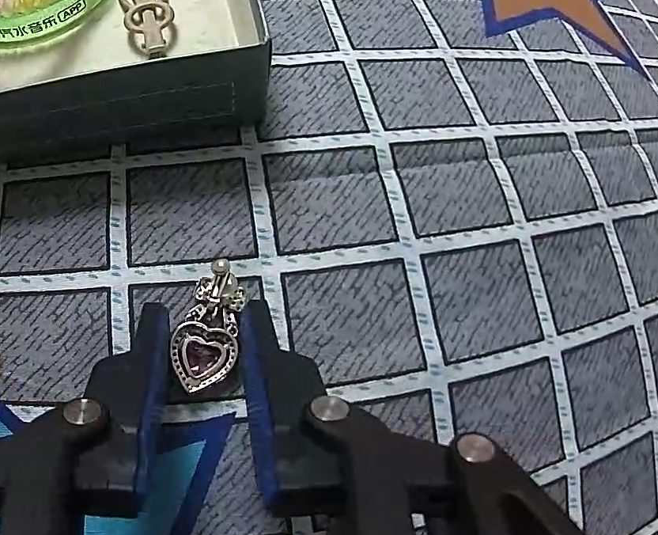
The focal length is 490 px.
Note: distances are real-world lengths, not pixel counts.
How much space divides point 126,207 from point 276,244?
47 mm

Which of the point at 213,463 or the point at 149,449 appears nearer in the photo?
the point at 149,449

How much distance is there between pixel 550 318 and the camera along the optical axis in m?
0.15

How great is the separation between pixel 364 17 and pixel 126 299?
0.14m

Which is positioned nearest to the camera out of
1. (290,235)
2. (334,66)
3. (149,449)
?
(149,449)

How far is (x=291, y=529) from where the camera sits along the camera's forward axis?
11.6 cm

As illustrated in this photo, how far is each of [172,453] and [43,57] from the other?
5.84 inches

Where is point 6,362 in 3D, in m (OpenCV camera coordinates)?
(-0.089, 0.031, 0.115)

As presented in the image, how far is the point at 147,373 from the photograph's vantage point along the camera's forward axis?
0.09 metres

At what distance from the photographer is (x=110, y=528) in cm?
10.7

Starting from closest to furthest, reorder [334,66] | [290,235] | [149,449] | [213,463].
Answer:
[149,449] < [213,463] < [290,235] < [334,66]

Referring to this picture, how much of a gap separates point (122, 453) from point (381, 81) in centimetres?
14.9

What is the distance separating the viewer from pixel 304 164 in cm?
15.2

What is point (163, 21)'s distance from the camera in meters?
0.16

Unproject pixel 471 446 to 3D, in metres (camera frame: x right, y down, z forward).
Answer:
(0.027, 0.032, 0.082)

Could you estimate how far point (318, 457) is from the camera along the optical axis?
3.17 inches

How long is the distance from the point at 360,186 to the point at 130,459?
10.8 centimetres

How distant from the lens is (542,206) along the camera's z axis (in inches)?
6.41

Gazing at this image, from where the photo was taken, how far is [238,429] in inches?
4.81

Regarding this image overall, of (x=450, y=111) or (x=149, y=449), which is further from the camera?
(x=450, y=111)

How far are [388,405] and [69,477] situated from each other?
0.287ft

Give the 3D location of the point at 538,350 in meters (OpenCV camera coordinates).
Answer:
(0.068, 0.028, 0.144)

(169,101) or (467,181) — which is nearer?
(169,101)
